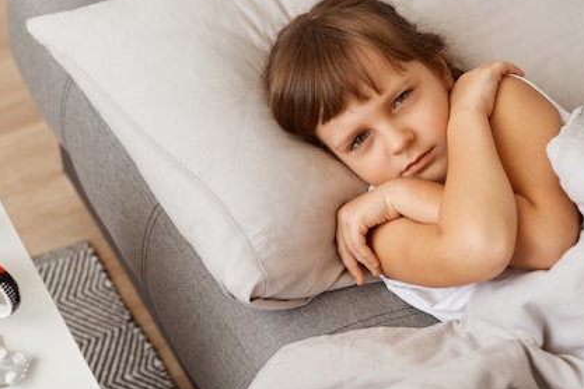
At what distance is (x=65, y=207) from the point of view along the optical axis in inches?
80.2

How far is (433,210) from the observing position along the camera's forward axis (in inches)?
48.5

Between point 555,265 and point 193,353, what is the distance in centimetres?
52

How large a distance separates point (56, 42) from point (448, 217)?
65cm

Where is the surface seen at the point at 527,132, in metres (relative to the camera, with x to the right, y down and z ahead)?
(0.29, -0.08, 1.25)

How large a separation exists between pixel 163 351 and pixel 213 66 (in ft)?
2.09

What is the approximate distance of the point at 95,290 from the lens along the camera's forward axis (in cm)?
188

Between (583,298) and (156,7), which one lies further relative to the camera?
(156,7)

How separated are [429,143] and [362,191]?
115 mm

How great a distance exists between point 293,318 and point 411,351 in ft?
0.63

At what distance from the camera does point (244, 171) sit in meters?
1.27

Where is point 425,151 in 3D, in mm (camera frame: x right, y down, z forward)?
(169, -54, 1290)

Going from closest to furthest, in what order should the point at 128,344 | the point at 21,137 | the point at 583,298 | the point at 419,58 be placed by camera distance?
the point at 583,298, the point at 419,58, the point at 128,344, the point at 21,137

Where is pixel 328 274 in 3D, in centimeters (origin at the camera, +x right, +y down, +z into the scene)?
(5, 10, 129)

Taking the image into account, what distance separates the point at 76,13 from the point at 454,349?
2.42ft

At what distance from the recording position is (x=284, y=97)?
1.29 meters

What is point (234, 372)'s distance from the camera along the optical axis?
130 cm

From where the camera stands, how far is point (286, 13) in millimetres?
1475

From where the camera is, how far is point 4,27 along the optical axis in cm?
245

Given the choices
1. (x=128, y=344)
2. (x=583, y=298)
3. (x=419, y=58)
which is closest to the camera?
(x=583, y=298)

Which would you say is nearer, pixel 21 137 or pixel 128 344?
pixel 128 344

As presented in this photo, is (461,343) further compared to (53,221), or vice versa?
(53,221)

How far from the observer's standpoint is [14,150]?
2.15m
